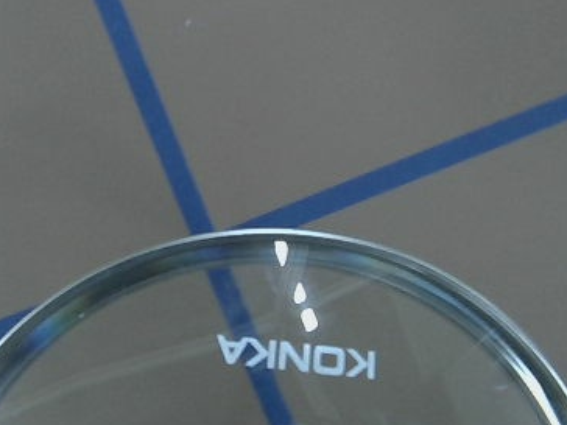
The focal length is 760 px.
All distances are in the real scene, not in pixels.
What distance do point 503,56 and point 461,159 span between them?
0.04m

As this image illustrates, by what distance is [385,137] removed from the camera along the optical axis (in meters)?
0.31

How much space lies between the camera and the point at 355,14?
1.030ft

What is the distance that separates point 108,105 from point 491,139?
0.16 meters

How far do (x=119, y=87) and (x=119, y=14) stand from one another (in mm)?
30

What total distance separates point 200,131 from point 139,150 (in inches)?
1.02

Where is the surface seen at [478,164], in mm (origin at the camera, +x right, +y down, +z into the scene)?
(79, -19, 309)

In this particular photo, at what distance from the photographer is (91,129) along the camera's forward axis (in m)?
0.32

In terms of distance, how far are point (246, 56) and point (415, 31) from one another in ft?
0.23

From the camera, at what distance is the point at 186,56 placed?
31.6 centimetres

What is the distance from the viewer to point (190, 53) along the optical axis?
316 mm

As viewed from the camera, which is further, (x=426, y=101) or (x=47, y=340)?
(x=426, y=101)

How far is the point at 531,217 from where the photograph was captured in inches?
12.08

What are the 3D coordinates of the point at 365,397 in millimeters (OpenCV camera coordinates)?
(28, 64, 258)

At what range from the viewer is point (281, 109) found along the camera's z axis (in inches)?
12.33

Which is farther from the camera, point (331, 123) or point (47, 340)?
point (331, 123)

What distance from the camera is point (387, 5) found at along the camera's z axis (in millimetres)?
314

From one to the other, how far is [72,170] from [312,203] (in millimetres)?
99

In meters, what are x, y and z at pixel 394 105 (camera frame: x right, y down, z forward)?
(0.045, -0.043, 0.311)

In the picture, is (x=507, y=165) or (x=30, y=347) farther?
(x=507, y=165)

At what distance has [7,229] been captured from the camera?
0.32 metres
